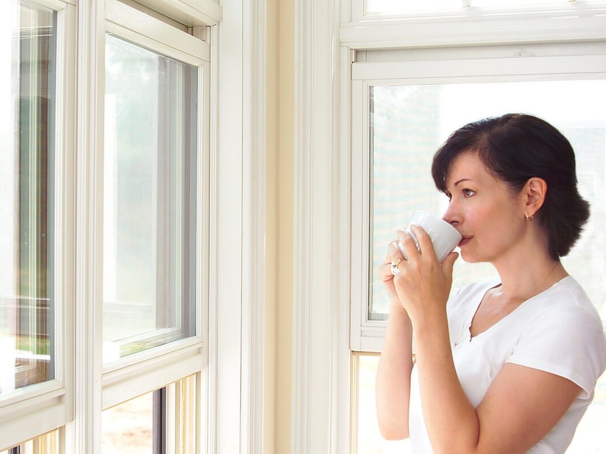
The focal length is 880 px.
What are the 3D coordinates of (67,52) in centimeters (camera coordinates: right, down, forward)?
(-38, -28, 139)

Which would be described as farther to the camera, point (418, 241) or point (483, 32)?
point (483, 32)

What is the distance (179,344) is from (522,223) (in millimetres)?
789

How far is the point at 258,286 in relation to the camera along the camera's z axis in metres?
2.19

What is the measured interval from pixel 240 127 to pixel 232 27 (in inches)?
9.8

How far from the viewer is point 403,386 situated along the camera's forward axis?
5.68 feet

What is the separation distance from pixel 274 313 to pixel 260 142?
0.47m

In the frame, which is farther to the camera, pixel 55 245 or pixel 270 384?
pixel 270 384

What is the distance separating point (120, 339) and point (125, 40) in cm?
59

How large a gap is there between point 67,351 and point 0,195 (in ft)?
0.98

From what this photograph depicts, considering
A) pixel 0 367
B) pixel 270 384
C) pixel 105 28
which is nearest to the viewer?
pixel 0 367

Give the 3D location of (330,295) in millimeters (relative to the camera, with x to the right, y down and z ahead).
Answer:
(66, 184, 2396)

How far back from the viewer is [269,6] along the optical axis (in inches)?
90.0

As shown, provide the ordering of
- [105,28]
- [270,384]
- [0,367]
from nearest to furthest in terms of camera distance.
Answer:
[0,367]
[105,28]
[270,384]

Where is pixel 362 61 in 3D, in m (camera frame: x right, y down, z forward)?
(0.15, -0.45, 2.44)

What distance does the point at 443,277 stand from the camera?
5.20 ft

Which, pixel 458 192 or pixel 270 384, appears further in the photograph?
pixel 270 384

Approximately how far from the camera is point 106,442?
1.69 m

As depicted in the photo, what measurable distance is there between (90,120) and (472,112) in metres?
1.25

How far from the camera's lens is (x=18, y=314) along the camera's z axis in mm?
1283

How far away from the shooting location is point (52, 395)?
1.35m

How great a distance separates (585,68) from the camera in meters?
2.35

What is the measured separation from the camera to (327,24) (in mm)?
2386
